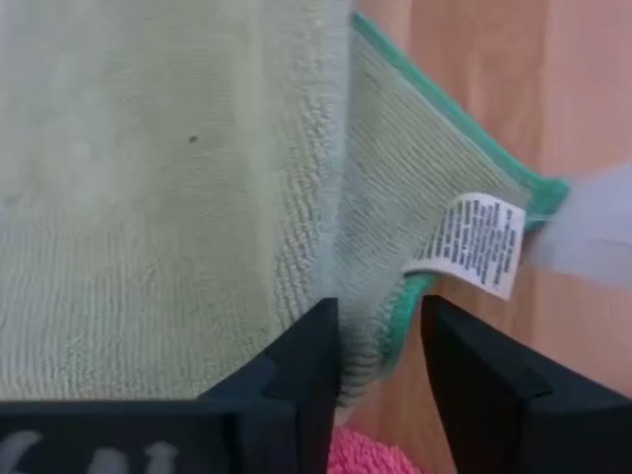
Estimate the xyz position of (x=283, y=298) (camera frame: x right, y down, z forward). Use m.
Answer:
(-0.009, 0.018, 0.123)

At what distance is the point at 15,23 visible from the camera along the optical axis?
14.1 centimetres

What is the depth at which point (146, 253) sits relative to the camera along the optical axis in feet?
0.441

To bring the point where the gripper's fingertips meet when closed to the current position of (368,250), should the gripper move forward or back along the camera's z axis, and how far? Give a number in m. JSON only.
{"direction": "forward", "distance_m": 0.020}

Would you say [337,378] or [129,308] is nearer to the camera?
[337,378]

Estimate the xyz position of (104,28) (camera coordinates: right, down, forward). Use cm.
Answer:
(-6.7, -6.7, 14.0)

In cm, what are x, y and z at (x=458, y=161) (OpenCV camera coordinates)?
(4.5, -2.4, 13.1)

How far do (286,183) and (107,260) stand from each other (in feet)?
0.199

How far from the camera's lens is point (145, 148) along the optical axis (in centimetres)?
13.6

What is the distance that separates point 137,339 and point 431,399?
90mm

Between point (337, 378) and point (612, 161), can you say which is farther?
point (612, 161)

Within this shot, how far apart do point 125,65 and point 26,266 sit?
0.070m

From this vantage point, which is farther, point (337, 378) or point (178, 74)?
point (178, 74)

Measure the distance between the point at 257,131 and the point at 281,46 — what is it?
2.7 cm

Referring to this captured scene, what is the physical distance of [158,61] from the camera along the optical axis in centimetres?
13.8

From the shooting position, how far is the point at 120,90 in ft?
0.453

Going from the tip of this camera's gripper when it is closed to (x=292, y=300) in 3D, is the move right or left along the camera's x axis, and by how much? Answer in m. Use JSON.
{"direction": "left", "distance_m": 0.022}

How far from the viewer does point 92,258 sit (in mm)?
135

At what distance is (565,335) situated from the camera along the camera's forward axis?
126 mm

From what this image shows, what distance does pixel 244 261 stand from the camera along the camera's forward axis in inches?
5.08

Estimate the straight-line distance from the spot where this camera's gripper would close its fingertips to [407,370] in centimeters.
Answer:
2.9

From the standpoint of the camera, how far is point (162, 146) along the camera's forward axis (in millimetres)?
136

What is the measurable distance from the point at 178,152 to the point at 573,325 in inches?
5.27

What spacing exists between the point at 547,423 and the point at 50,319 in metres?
0.136

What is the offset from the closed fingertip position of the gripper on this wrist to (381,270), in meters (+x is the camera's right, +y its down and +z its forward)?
(0.004, -0.010, 0.018)
